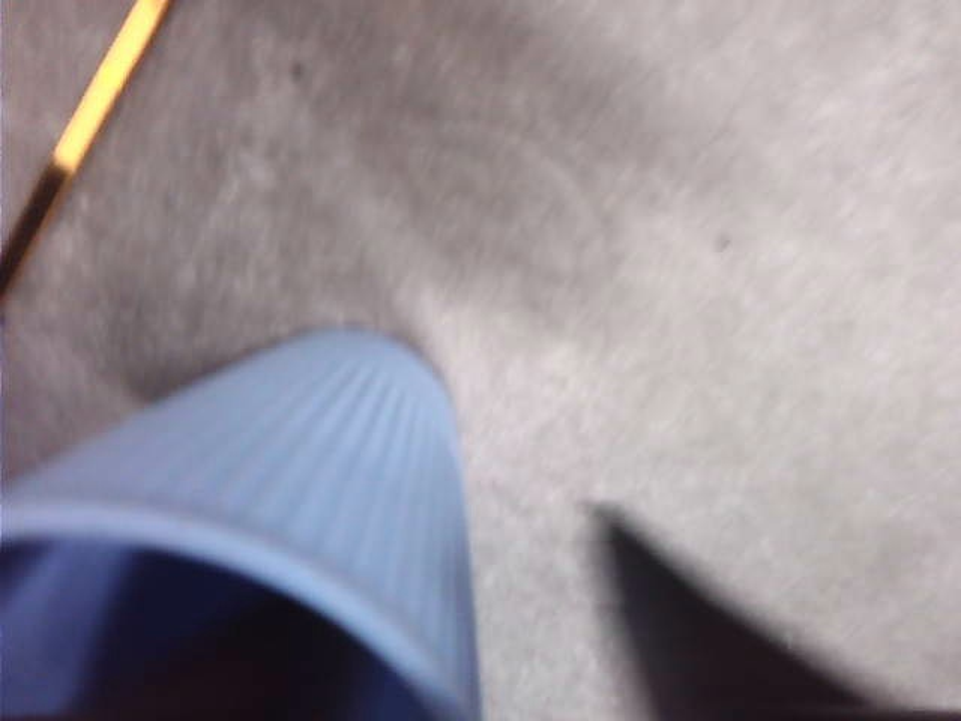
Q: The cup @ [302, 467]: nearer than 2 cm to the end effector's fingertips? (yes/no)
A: No
